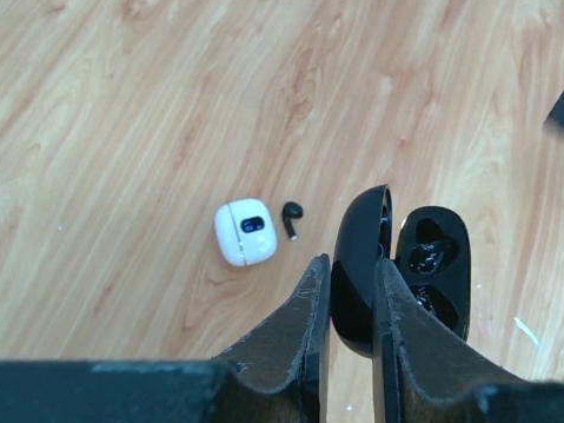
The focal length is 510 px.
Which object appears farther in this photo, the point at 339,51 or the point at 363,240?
the point at 339,51

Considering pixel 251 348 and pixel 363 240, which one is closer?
pixel 251 348

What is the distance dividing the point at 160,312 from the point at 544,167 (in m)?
0.367

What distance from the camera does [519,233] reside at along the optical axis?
43.3 cm

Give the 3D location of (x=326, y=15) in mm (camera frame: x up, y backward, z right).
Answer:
(202, -523, 47)

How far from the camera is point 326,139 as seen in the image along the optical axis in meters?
0.469

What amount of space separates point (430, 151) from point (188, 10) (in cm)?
27.7

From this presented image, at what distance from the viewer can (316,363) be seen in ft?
0.268

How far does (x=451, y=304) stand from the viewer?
0.141 m

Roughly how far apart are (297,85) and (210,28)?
4.15 inches

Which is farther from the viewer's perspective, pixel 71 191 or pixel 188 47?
pixel 188 47

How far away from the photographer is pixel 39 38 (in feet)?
1.662

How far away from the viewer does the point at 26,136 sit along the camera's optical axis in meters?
0.468

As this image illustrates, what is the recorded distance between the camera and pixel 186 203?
1.461 feet

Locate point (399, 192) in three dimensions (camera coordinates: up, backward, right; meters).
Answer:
(0.017, -0.449, 0.106)

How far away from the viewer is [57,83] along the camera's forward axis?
488 mm

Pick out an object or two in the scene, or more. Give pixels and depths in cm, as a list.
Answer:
- white case (244, 231): 41.2 cm
- open black case (435, 256): 15.0 cm

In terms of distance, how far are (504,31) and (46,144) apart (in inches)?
18.19
